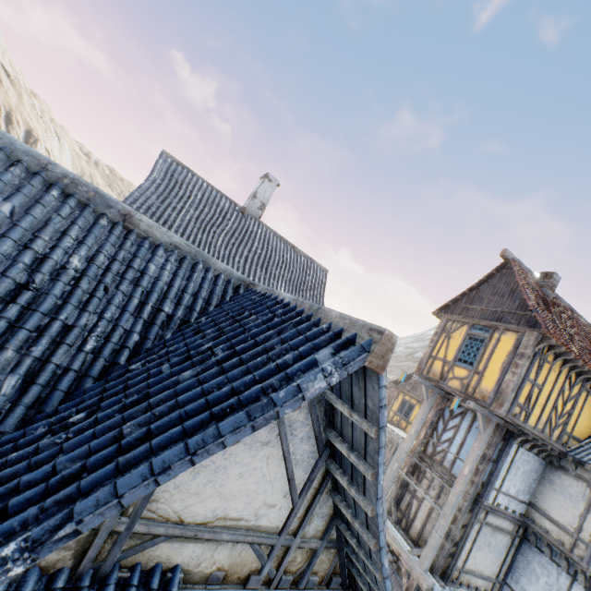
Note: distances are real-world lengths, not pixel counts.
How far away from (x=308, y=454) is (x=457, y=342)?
1122 centimetres

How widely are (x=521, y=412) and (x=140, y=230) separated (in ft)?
40.0

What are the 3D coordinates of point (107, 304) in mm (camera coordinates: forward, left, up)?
(3377, 2148, -100)

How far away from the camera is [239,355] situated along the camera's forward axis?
2.74 meters

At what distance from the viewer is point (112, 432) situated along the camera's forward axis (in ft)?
6.80

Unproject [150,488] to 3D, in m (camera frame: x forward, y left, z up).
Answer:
(1.63, 0.80, -1.06)

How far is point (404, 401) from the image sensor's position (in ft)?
83.6

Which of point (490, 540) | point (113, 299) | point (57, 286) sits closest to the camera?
point (57, 286)

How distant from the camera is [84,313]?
3166mm

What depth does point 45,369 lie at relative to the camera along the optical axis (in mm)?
2801

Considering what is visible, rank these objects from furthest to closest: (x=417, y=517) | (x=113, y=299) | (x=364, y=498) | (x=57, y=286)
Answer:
(x=417, y=517) > (x=113, y=299) > (x=57, y=286) > (x=364, y=498)

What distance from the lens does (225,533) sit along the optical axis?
286 centimetres

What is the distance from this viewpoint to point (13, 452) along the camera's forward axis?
2.25m

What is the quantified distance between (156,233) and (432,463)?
13.9m

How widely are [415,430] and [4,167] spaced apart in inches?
584

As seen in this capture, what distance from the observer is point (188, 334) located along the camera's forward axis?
3.47 m

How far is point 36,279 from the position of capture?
3.00 meters

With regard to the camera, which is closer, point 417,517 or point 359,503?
point 359,503

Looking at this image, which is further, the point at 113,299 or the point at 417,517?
the point at 417,517

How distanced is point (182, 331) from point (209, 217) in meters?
10.3

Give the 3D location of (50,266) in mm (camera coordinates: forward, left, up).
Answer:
(3141, 2606, 309)

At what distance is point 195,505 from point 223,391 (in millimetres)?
1377
